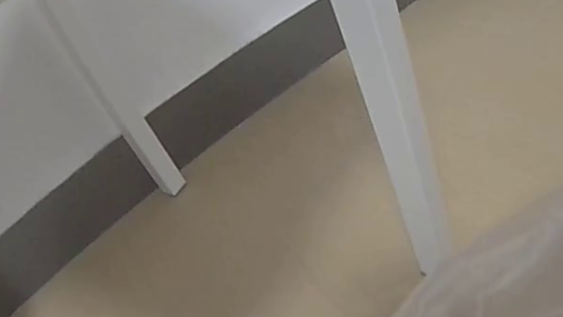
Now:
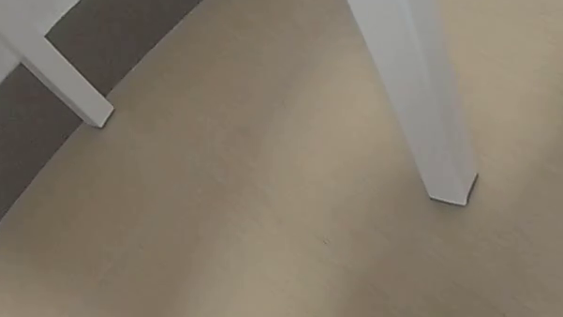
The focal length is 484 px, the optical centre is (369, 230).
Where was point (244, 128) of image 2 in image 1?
[291, 212]
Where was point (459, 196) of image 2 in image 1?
[443, 272]
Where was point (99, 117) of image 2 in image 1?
[173, 187]
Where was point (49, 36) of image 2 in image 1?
[147, 118]
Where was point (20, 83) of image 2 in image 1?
[116, 151]
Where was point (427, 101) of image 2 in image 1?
[424, 206]
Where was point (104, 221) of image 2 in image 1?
[173, 267]
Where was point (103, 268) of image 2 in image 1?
[170, 302]
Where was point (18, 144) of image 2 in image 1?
[104, 198]
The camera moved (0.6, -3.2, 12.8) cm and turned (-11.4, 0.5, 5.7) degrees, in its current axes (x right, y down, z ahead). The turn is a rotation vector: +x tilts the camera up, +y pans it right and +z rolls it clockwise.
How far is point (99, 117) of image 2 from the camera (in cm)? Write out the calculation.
In image 1: (173, 187)
Lens distortion: too large to triangulate
Estimated depth ≈ 44.1 cm
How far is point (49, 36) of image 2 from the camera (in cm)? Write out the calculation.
In image 1: (147, 118)
Lens distortion: too large to triangulate
Estimated depth ≈ 39.2 cm
